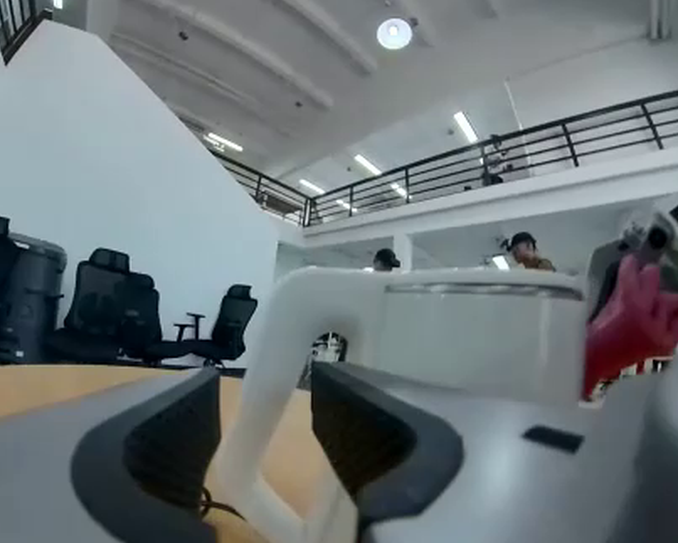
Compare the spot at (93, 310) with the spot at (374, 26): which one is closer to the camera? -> The spot at (93, 310).
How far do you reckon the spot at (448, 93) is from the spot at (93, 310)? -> 6.93 meters.
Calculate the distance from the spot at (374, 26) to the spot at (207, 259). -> 5.65 meters.
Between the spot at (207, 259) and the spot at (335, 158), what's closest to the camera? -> The spot at (207, 259).
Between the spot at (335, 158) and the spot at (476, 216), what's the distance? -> 5.26 meters.
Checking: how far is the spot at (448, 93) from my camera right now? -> 4.78 meters.
